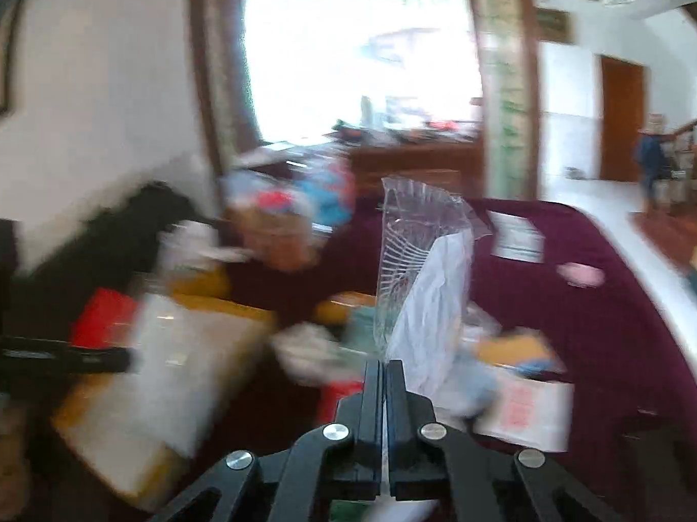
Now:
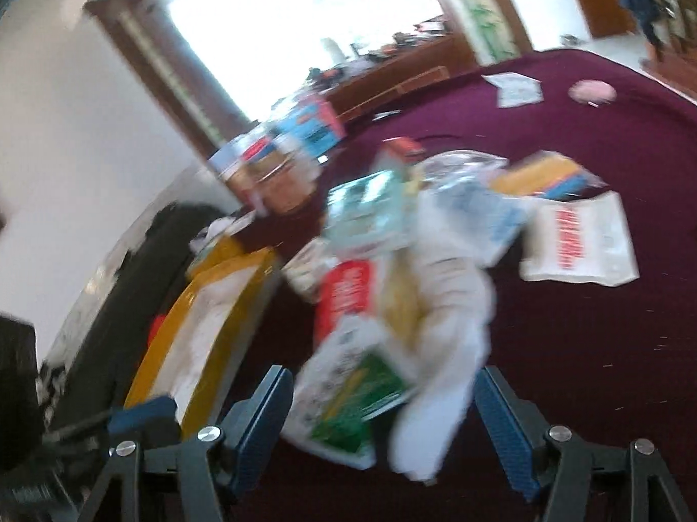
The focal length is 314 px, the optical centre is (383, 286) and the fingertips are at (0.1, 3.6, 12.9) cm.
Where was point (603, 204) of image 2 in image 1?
[554, 389]
